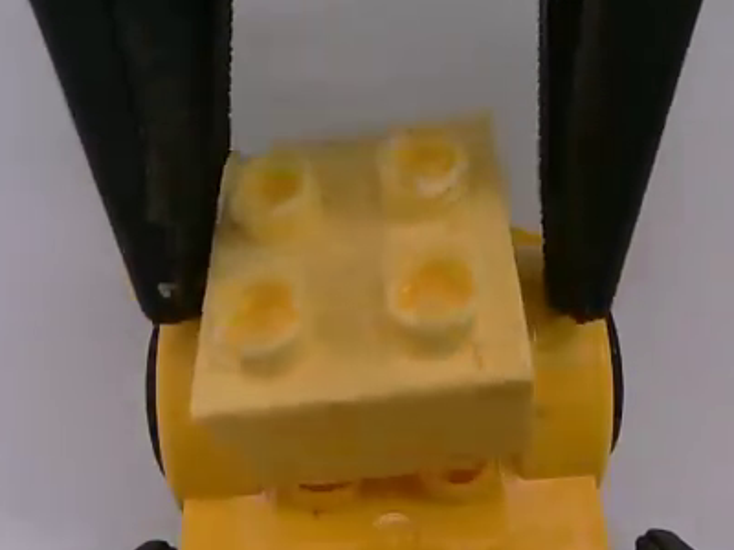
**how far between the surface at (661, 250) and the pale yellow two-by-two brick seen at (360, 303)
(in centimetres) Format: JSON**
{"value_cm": 8}

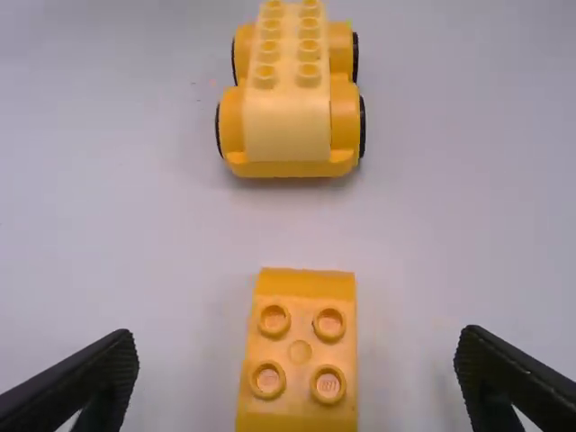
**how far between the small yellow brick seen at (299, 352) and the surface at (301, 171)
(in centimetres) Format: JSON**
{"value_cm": 7}

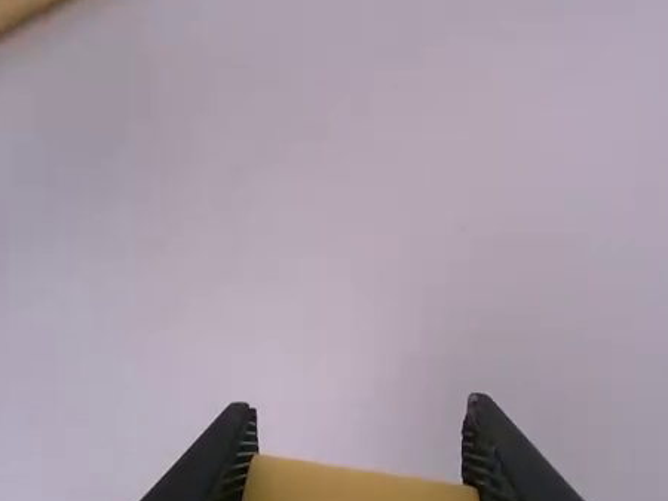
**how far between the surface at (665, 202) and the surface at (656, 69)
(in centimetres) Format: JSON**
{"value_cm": 7}

